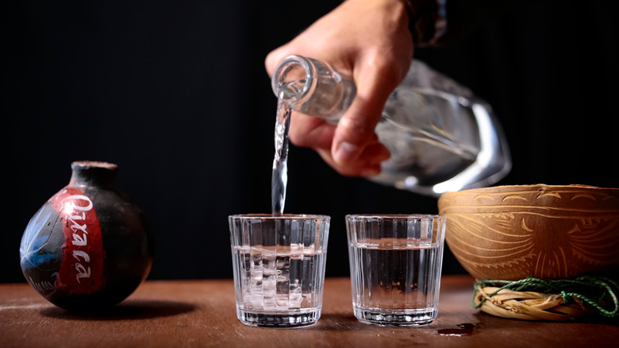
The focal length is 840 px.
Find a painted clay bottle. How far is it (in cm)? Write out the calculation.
Location: (86, 242)
Edge pixels: (72, 311), (104, 163)
Size in pixels = √((104 − 72)² + (311 − 163)²) = 151 px
Physical size ≈ 8.3 cm
Depth = focal length × physical size / size in pixels = 840 × 8.3 / 151 = 46.2 cm
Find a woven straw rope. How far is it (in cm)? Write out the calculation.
Location: (526, 304)
Edge pixels: (474, 299), (587, 312)
Size in pixels = √((587 − 474)² + (312 − 299)²) = 114 px
Physical size ≈ 6.3 cm
Depth = focal length × physical size / size in pixels = 840 × 6.3 / 114 = 46.4 cm
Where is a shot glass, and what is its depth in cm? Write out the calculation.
Location: (278, 268)
Edge pixels: (278, 216), (278, 326)
Size in pixels = 326 − 216 = 110 px
Physical size ≈ 5.8 cm
Depth = focal length × physical size / size in pixels = 840 × 5.8 / 110 = 44.3 cm
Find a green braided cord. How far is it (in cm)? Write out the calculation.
Location: (563, 290)
Edge pixels: (474, 285), (615, 293)
Size in pixels = √((615 − 474)² + (293 − 285)²) = 141 px
Physical size ≈ 7.8 cm
Depth = focal length × physical size / size in pixels = 840 × 7.8 / 141 = 46.5 cm
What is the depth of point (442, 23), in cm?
66.0
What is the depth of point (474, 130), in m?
0.675
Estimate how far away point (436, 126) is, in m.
0.609
